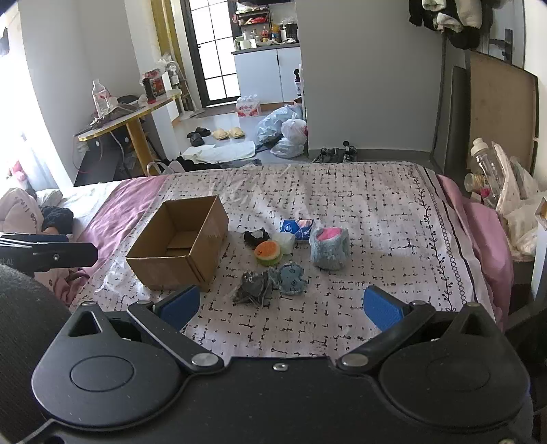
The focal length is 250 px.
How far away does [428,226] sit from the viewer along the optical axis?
527 millimetres

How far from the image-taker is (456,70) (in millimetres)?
556

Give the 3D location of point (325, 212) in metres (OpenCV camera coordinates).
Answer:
(0.115, -0.031, 0.634)

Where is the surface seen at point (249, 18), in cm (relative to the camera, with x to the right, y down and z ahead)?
(-37.6, -250.8, 231.7)

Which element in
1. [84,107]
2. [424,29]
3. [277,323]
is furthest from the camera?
[84,107]

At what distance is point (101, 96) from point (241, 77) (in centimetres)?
199.8

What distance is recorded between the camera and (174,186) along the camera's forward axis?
2.747 ft

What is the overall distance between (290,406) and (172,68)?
3.596m

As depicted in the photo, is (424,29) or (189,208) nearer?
(189,208)

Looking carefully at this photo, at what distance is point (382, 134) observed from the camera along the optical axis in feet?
5.256

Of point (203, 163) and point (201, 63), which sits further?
point (201, 63)

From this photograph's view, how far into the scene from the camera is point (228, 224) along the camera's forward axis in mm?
596

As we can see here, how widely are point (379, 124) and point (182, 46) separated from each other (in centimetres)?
286.3

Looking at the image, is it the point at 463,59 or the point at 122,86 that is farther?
the point at 122,86

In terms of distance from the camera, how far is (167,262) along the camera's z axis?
42.3cm

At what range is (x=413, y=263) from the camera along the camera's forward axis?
0.466m

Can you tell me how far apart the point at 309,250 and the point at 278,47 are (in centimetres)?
259.9

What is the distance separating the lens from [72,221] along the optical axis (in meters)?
0.781

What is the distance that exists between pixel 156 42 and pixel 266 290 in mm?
3619

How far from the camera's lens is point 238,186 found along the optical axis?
775 mm

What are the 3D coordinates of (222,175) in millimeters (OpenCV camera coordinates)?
(-194, -167, 835)

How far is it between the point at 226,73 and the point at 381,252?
10.978 ft

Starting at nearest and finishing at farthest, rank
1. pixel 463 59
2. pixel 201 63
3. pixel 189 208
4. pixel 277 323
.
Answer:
1. pixel 277 323
2. pixel 189 208
3. pixel 463 59
4. pixel 201 63
